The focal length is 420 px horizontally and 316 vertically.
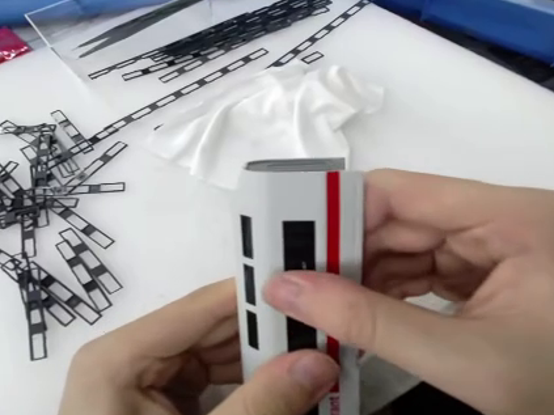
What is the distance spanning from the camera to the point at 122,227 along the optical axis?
9.78 inches

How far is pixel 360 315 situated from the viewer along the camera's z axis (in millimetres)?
118

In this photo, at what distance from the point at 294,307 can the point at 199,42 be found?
28.4 centimetres

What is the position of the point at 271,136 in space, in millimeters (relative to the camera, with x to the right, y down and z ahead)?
(-4, -63, 272)

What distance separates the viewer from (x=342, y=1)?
0.326 meters

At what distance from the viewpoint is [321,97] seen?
0.255 m

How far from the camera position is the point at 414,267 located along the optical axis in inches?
5.95

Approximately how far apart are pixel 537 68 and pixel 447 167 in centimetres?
27.4

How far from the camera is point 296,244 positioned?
13.0 cm

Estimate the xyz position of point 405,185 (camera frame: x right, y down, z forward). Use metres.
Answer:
(0.036, -0.009, 0.121)

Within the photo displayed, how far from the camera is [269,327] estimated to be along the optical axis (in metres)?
0.144

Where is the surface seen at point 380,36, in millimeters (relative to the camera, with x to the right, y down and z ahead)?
(80, -178, 312)

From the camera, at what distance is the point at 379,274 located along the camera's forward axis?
151 mm

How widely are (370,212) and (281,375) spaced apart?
0.073 metres

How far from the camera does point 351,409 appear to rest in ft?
0.524
